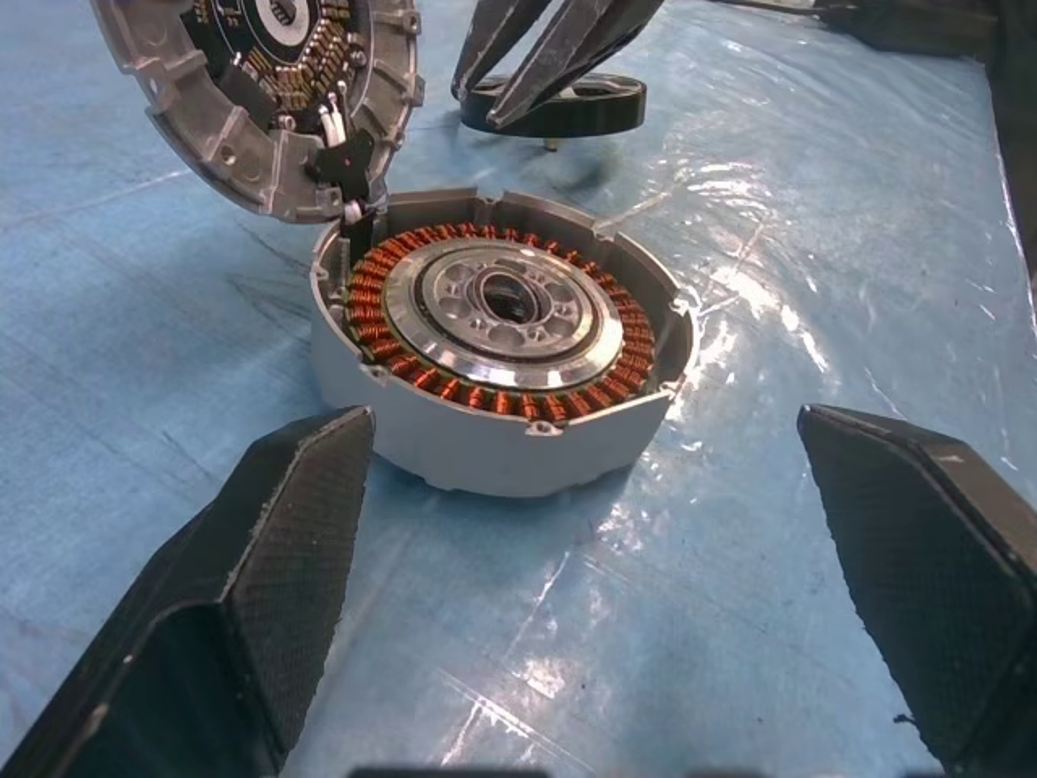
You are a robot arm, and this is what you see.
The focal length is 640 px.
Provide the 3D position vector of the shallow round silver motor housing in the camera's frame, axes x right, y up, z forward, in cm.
[-0.9, 1.2, 14.3]
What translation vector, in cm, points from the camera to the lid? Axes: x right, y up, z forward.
[-5.4, 6.1, 12.6]
